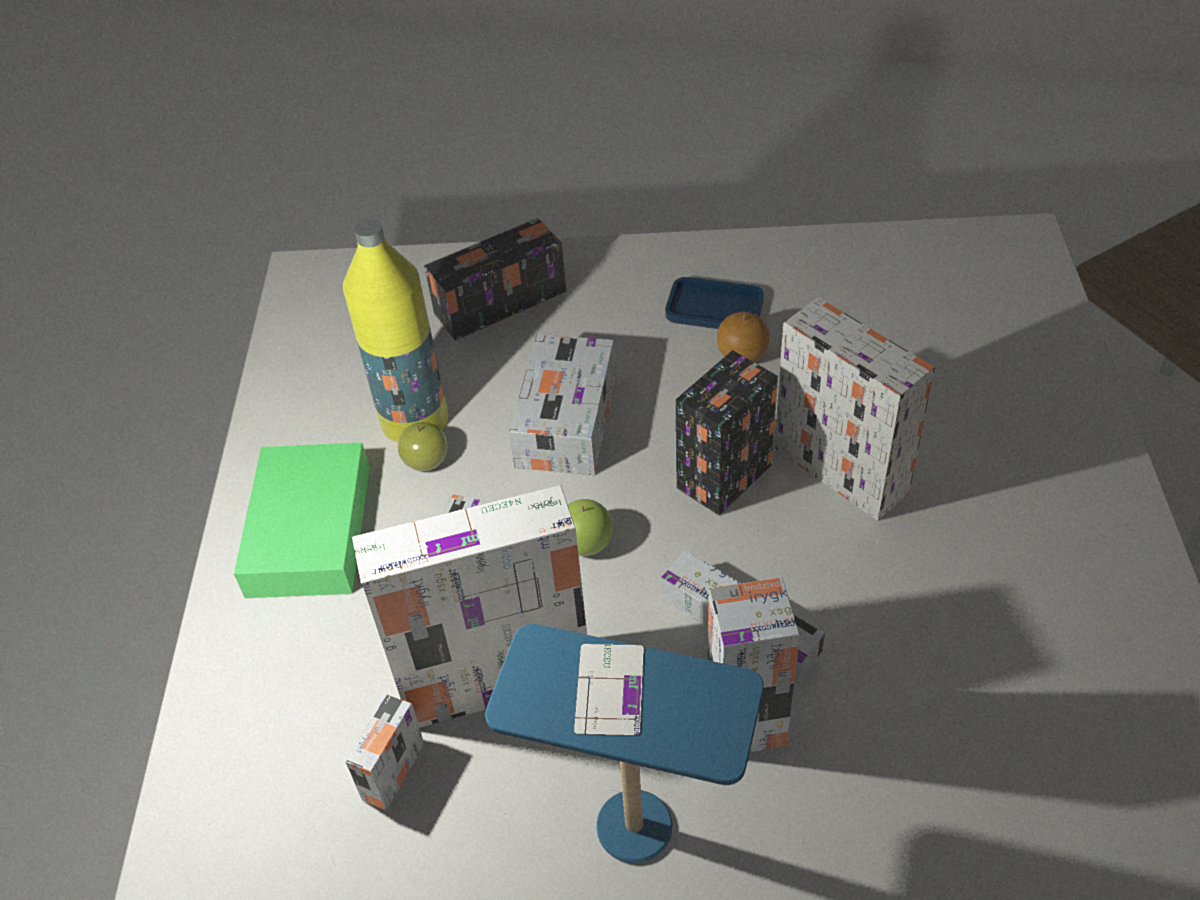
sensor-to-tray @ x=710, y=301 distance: 174cm
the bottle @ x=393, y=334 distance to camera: 146cm
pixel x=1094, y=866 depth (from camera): 120cm
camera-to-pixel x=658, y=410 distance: 162cm
